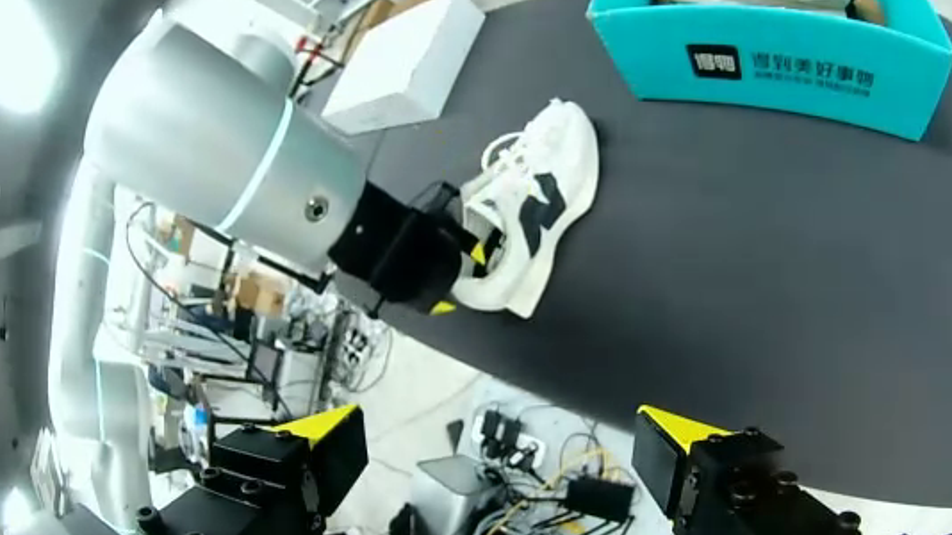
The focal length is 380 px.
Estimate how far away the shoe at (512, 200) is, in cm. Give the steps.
True size ≈ 12.7 cm
Edges: (472, 179), (566, 230)
Apparent size = √((566 - 472)² + (230 - 179)²) = 107 px
Depth = focal length × true size / apparent size = 380 × 12.7 / 107 = 45.1 cm
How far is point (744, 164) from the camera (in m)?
0.35
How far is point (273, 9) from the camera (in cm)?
320.3
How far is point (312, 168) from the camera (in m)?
0.20
